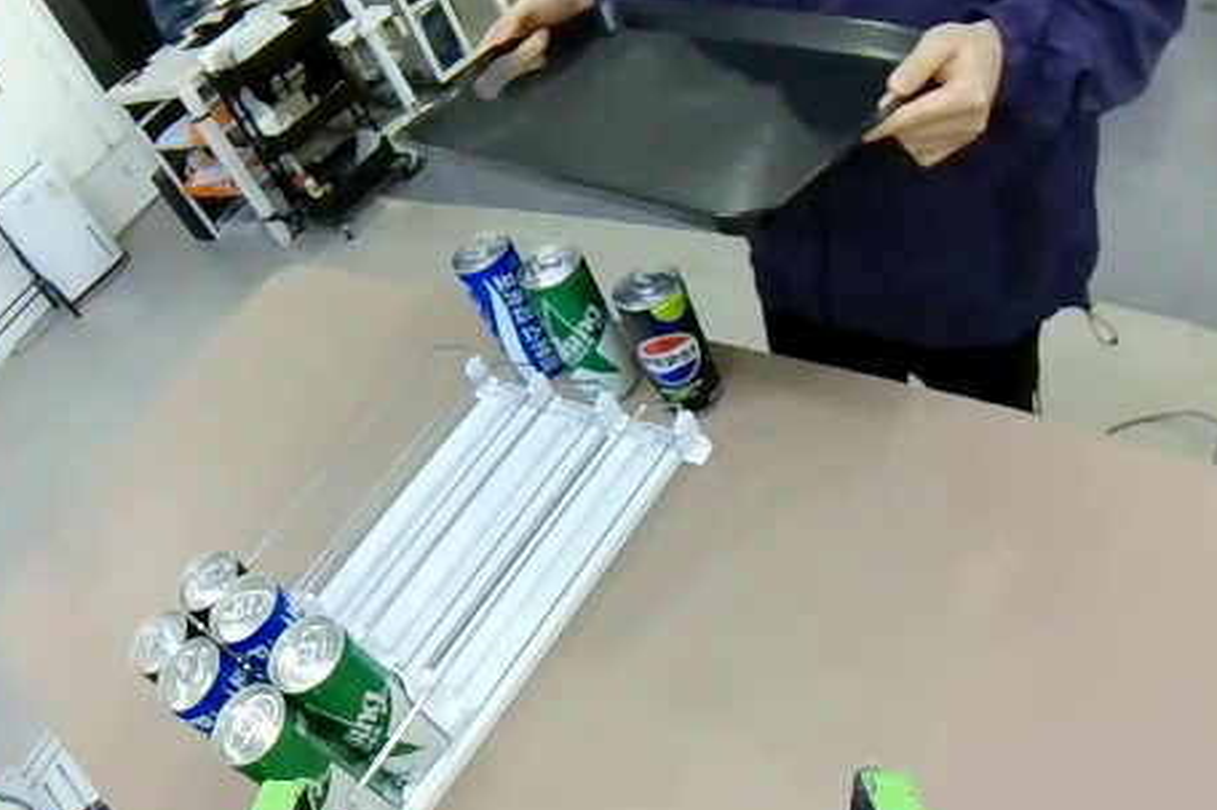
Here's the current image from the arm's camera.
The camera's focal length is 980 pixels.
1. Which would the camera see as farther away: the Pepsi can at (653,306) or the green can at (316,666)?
Pepsi can
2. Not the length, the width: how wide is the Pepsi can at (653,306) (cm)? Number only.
4.8
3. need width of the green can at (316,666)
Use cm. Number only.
5.5
